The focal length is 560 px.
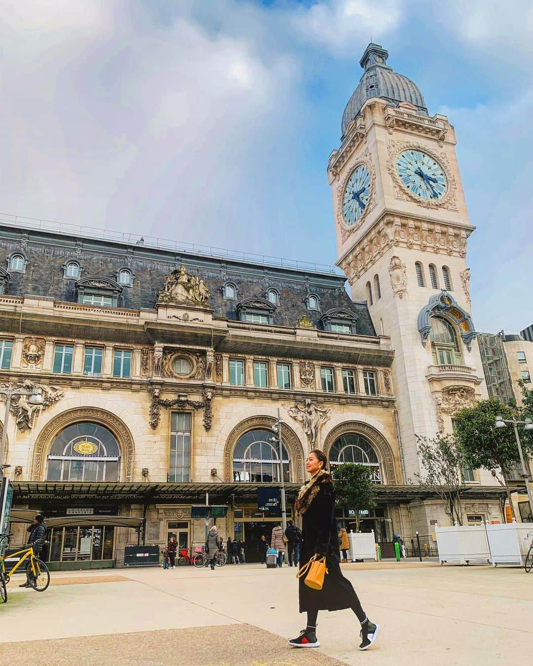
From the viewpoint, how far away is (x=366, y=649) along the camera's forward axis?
580 cm

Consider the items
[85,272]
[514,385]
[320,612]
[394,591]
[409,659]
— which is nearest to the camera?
[409,659]

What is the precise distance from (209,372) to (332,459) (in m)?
11.3

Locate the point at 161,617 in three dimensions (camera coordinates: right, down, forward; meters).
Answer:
(-1.60, 4.32, 8.54)

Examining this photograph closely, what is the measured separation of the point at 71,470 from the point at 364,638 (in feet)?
105

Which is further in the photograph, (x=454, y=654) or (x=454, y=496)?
(x=454, y=496)

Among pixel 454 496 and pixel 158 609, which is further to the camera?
pixel 454 496

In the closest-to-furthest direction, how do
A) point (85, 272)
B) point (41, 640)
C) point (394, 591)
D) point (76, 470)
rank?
point (41, 640)
point (394, 591)
point (76, 470)
point (85, 272)

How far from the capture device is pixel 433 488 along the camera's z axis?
39000 millimetres

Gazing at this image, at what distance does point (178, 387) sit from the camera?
38375 mm

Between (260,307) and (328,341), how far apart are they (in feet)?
19.8

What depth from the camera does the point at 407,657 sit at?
5379 mm

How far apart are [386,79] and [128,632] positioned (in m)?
59.9

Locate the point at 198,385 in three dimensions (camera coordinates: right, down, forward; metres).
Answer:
(-4.68, 3.59, 38.88)

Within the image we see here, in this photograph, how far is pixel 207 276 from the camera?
47.6m

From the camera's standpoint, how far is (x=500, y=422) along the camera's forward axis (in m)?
27.6

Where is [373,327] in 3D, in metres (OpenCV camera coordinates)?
(9.50, -0.46, 49.84)

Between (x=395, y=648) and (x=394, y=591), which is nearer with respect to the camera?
(x=395, y=648)

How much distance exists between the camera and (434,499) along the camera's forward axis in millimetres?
40250

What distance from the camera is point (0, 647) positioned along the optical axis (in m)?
6.29

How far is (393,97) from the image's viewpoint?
184 ft

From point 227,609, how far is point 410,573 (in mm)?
10631

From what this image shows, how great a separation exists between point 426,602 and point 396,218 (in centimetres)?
4205
